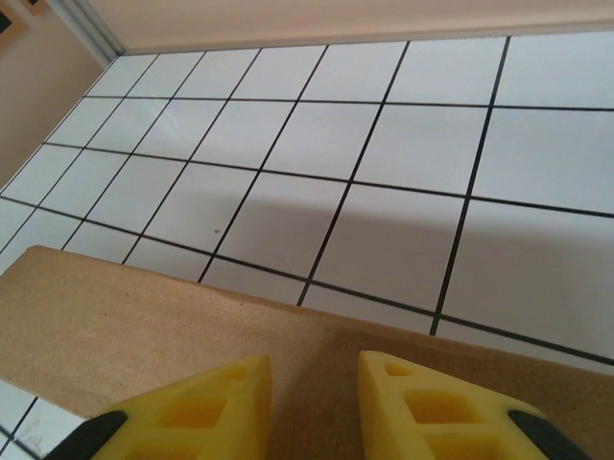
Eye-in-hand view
The z-distance from the camera to the surface at 102,255 is 15.6 inches.
The real-world distance between the surface at 278,172 and the surface at 516,216 is approximately 8.4 inches.
The camera sees the surface at 493,60 at a depth of 14.2 inches.
The camera sees the surface at 73,340 at a depth of 5.4 inches.
With the surface at 484,294 set to zero depth, the surface at 278,172 sits at 4.8 inches.
